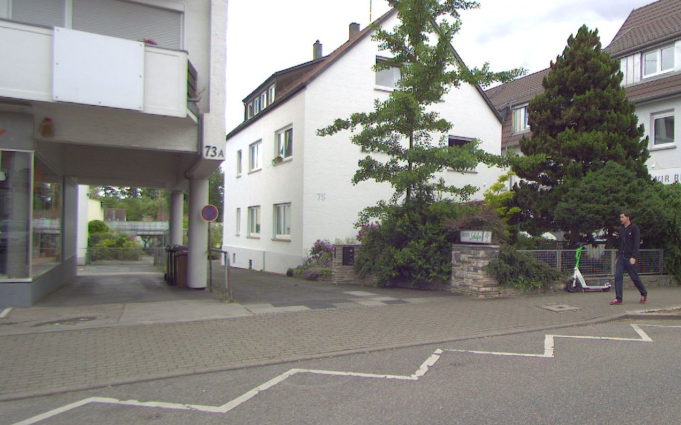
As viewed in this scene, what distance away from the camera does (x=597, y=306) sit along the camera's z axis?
932cm

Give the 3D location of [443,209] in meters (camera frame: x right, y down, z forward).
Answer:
(2.52, -0.08, 12.59)

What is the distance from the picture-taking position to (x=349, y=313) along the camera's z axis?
891 cm

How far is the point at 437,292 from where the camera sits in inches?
432

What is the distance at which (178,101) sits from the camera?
33.3 ft

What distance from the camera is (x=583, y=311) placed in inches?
354

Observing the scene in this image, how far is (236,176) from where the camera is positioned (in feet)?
96.8

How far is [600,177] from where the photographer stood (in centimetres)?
1357

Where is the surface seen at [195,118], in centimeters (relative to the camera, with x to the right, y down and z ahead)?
(-293, -184, 1141)

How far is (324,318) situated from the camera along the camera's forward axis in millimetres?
8379

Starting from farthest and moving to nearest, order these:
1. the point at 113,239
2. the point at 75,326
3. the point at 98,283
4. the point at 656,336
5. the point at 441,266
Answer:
the point at 113,239, the point at 98,283, the point at 441,266, the point at 75,326, the point at 656,336

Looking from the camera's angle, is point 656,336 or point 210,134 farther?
point 210,134

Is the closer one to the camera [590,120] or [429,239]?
[429,239]

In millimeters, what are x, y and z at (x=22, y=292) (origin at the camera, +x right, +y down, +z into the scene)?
(-5600, 1375, 10229)

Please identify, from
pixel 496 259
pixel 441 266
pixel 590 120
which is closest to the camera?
pixel 496 259

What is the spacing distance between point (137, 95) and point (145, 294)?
150 inches

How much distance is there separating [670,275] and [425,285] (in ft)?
23.7

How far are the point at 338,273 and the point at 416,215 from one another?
10.9ft

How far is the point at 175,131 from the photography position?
11265mm

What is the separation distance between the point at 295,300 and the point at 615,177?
30.4 feet

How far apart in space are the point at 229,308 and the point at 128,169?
854cm

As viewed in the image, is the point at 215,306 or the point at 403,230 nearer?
the point at 215,306

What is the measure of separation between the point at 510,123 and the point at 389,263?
68.2 feet
